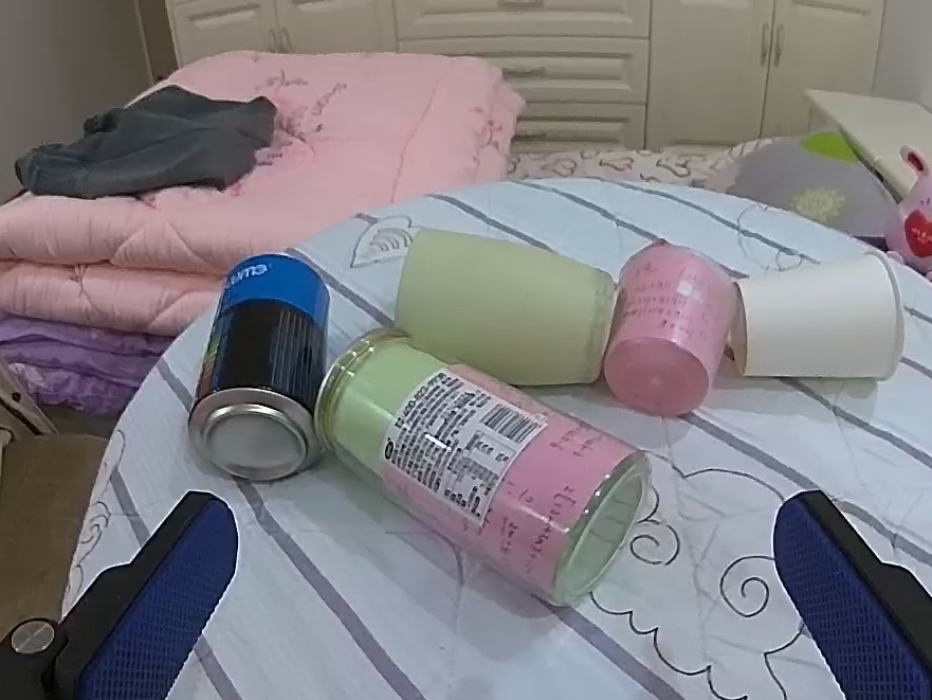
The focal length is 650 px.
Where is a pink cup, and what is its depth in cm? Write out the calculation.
Position in the image: (676, 298)
Opposite edges: (646, 412), (689, 250)
Size in pixels = √((689 − 646)² + (412 − 250)²) = 168 px
Real size ≈ 8.7 cm
Depth = focal length × real size / size in pixels = 650 × 8.7 / 168 = 33.7 cm
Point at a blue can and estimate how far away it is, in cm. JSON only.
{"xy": [265, 355], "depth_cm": 28.9}
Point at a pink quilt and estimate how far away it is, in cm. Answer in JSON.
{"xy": [370, 130], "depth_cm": 113.4}
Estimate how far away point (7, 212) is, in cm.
89.3
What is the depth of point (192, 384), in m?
0.35
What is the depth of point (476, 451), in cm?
23.3
